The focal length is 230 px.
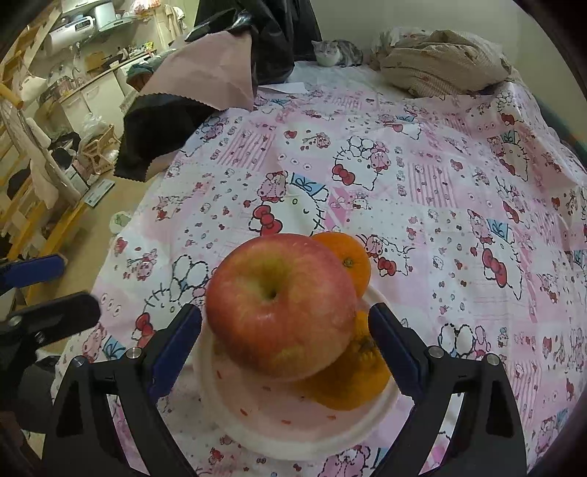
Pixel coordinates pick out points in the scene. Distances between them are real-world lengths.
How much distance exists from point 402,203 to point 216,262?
0.27 meters

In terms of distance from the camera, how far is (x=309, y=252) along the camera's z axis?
10.9cm

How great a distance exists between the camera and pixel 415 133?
385 millimetres

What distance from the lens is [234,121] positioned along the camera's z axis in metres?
0.42

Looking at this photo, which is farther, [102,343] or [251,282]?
[102,343]

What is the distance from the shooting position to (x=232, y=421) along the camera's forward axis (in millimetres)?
151

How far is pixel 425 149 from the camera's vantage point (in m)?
0.35

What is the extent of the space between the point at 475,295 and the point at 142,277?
42.7 cm

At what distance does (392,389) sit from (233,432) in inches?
5.71

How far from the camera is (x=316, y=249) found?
11.1 centimetres

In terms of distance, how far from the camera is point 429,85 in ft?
1.52

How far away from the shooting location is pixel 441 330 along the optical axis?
0.19 m

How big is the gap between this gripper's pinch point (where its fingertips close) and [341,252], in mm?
59

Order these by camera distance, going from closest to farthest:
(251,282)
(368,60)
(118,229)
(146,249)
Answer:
(251,282), (146,249), (118,229), (368,60)

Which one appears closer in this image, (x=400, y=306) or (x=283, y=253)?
(x=283, y=253)

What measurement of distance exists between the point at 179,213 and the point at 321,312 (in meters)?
0.29

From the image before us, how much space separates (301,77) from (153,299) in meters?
0.86

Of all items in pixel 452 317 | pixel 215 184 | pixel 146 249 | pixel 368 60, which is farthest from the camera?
pixel 368 60

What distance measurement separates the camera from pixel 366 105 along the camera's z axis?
0.51 m

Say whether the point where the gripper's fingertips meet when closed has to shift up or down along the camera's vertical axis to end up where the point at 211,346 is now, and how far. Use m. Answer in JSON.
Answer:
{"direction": "down", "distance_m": 0.064}

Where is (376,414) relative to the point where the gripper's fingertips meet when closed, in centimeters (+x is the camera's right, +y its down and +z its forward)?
(8.0, 11.3, 1.6)

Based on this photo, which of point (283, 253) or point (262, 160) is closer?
point (283, 253)

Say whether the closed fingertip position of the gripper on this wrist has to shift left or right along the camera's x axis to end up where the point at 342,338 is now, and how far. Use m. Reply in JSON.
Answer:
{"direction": "right", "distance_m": 0.026}

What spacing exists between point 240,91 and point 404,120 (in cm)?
39.7

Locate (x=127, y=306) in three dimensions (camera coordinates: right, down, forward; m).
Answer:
(-0.204, 0.082, 0.234)

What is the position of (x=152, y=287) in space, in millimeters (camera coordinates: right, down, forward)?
(-167, 56, 248)

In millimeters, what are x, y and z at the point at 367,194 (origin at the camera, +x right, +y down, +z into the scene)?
(122, -72, 312)
